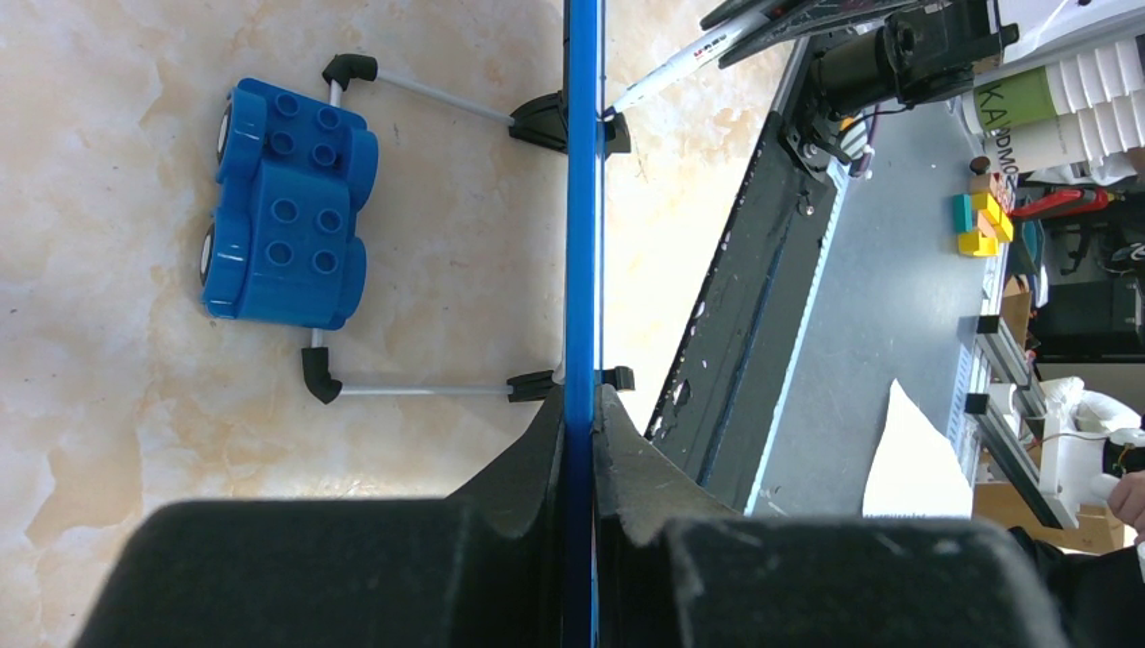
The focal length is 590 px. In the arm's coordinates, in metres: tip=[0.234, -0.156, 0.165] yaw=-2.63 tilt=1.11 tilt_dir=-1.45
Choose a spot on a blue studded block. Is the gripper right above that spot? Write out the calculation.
Blue studded block: at (296, 174)
Going straight down, the gripper lands at: (380, 394)
Gap right in the image ~ -0.048 m
Gap up in the image ~ 0.083 m
Image right, in the arm's axes = (cos(yaw), sin(yaw)) = (cos(-2.63), sin(-2.63)) = (-0.872, -0.490)
Image up, in the arm's axes = (-sin(yaw), cos(yaw)) = (0.490, -0.872)
Move = gap right * image right + gap up * image up = -0.048 * (-0.872, -0.490) + 0.083 * (0.490, -0.872) = (0.083, -0.049) m
New position = tip + move = (0.234, -0.156) + (0.083, -0.049) = (0.317, -0.205) m
Distance to move = sqrt(0.083**2 + (-0.049)**2) = 0.096 m
Lined up (within 0.02 m)? 0.096 >= 0.02, so no
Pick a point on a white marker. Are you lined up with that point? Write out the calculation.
White marker: at (701, 53)
Going straight down, the gripper lands at: (380, 394)
Gap right in the image ~ 0.086 m
Gap up in the image ~ 0.141 m
Image right, in the arm's axes = (cos(yaw), sin(yaw)) = (cos(-2.63), sin(-2.63)) = (-0.872, -0.490)
Image up, in the arm's axes = (-sin(yaw), cos(yaw)) = (0.490, -0.872)
Move = gap right * image right + gap up * image up = 0.086 * (-0.872, -0.490) + 0.141 * (0.490, -0.872) = (-0.006, -0.165) m
New position = tip + move = (0.234, -0.156) + (-0.006, -0.165) = (0.228, -0.321) m
Distance to move = sqrt((-0.006)**2 + (-0.165)**2) = 0.165 m
Lined up (within 0.02 m)? 0.165 >= 0.02, so no
